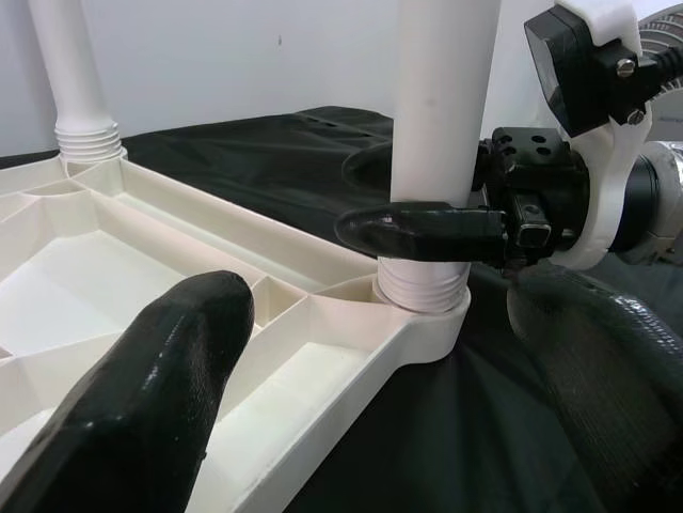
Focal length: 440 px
Estimate depth: the point at (268, 420). Give it in cm.
I'd estimate 18.9 centimeters.
Quick check: how far is the point at (432, 397) from the point at (529, 198) in cm?
Around 10.6 centimeters, point to point.
the point at (459, 44) or the point at (81, 53) nearer to camera
Going with the point at (459, 44).
Determine whether the point at (271, 475) is positioned at a distance of less than 7 centimeters from the camera.
no
Quick check: how far is the point at (271, 475) from the point at (328, 274) in cm?
~13.3 centimeters
Find the distance between the point at (529, 198) and the camera. Give it in cm.
18.3 centimeters, roughly.
Estimate the distance from the camera to the point at (432, 397). Give it in cm.
21.7 centimeters from the camera.
What's the depth of the point at (328, 274) in this frame in cm?
Its depth is about 26.1 centimeters.
